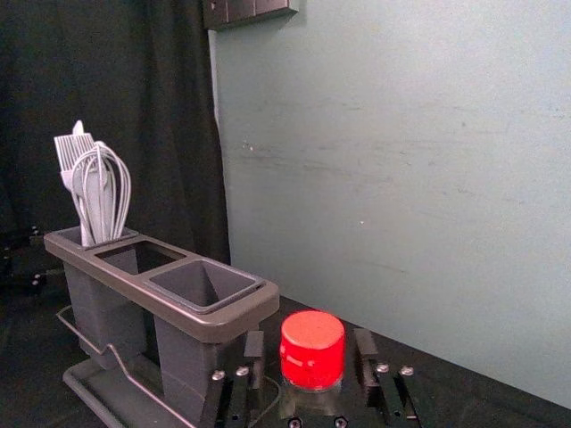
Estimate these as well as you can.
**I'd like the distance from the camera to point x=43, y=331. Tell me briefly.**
Approximately 17.6 in.

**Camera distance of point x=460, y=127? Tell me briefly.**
23.5 in.

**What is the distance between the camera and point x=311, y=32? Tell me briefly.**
28.4 in from the camera.

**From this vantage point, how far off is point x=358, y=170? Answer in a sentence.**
That's 28.9 in.

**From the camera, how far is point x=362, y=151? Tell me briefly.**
28.2 in.

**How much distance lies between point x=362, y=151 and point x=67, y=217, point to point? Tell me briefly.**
About 27.1 in apart.

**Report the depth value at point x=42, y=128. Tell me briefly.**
29.6 in.

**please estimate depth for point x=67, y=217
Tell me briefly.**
32.1 in.

